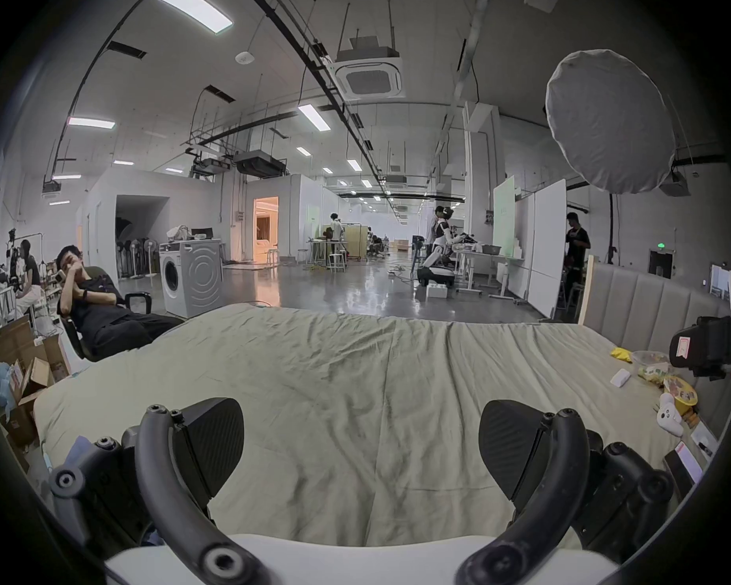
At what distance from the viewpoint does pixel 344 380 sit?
0.532 metres

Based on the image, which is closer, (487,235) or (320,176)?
(487,235)

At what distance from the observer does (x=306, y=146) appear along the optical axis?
633.1cm

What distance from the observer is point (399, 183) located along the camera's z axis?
7.037 m

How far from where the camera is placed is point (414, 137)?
6012 mm

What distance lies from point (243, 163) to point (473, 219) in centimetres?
671.4

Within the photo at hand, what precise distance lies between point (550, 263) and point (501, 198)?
1.918 m

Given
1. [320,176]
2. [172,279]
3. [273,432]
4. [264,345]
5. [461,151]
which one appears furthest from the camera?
[320,176]

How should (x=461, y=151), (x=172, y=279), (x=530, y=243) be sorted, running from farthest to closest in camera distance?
1. (x=461, y=151)
2. (x=530, y=243)
3. (x=172, y=279)

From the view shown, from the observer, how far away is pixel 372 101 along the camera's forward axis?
4879 millimetres

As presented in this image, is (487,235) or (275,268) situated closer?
(487,235)

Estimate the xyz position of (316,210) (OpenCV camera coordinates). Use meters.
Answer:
(-1.673, -2.806, 7.276)

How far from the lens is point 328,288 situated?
398.7 centimetres

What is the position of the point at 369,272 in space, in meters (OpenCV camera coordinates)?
(0.098, -0.491, 5.565)

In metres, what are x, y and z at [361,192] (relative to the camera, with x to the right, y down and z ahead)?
(-0.126, -3.339, 7.046)

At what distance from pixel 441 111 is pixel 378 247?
4.667 meters

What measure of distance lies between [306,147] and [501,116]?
6.357m

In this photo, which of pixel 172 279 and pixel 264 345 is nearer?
pixel 264 345

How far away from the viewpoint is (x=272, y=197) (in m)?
6.667

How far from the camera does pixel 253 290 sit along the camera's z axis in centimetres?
371.8

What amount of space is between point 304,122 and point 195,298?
606.3 cm

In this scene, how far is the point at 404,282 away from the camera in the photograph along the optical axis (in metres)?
4.579

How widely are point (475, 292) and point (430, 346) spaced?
3504 mm
